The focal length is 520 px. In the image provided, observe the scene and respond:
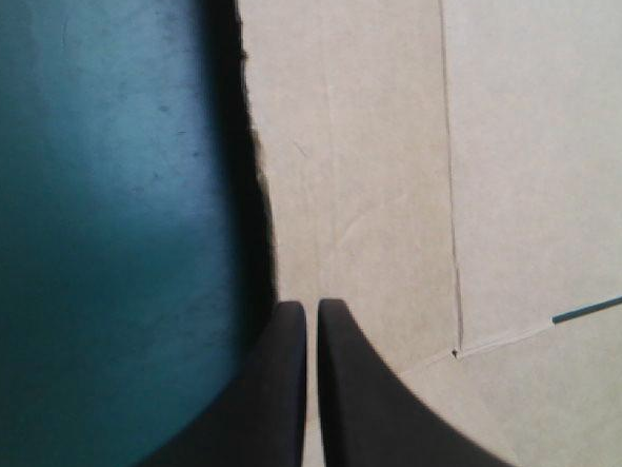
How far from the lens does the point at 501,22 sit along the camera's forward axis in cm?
24.0

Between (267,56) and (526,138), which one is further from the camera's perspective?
(526,138)

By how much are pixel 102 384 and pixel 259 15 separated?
0.143 meters

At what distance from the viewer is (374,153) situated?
21.6 centimetres

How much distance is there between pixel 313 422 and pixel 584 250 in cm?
16.9

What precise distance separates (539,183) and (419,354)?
0.343 ft

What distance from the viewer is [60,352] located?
178mm

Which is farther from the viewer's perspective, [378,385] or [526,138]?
[526,138]

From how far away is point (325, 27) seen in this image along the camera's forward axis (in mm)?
199

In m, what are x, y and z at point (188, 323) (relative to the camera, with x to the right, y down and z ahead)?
(-0.045, 0.033, 0.195)

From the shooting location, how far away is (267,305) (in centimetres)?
20.7

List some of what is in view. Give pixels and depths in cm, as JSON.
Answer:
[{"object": "board", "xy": [376, 134], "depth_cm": 21.6}]

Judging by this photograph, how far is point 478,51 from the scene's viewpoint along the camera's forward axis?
0.775 ft

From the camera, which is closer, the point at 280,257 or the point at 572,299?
the point at 280,257

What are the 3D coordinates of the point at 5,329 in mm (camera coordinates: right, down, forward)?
(-98, 31, 170)

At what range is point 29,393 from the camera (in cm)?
17.6

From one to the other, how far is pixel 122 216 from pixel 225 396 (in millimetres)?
118

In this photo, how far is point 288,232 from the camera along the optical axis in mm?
202
